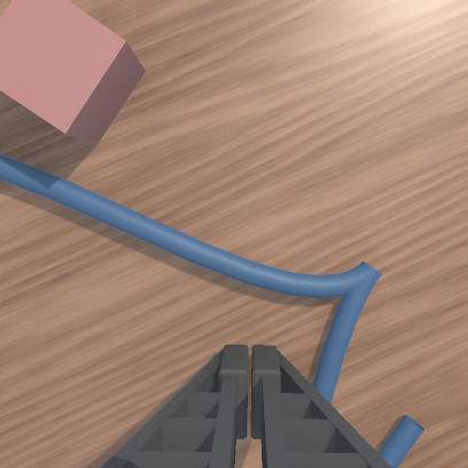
- the block left/right of gripper: left
- Aim at the point at (454, 235) image vertical direction: up
- the point at (446, 354) separation from fingertips: 0.056 m
- the point at (454, 235) offset left or right of the jaws: right by 0.056 m
- axial distance tip to the point at (454, 235): 0.009 m
